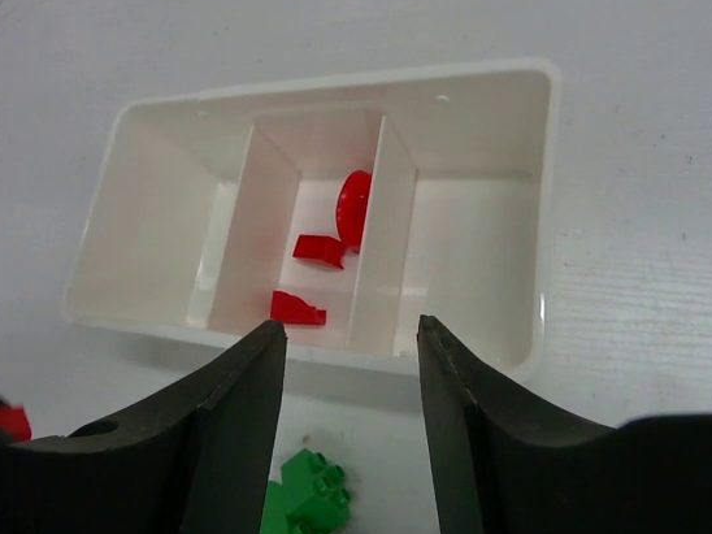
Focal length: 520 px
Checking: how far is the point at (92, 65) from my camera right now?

approx. 20.0 inches

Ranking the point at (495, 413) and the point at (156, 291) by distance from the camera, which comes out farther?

the point at (156, 291)

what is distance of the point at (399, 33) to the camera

approx. 14.6 inches

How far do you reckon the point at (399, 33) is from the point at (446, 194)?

approx. 5.5 inches

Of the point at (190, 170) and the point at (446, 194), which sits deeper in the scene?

the point at (190, 170)

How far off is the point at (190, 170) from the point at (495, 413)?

approx. 13.2 inches

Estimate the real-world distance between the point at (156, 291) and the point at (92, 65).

approx. 11.7 inches

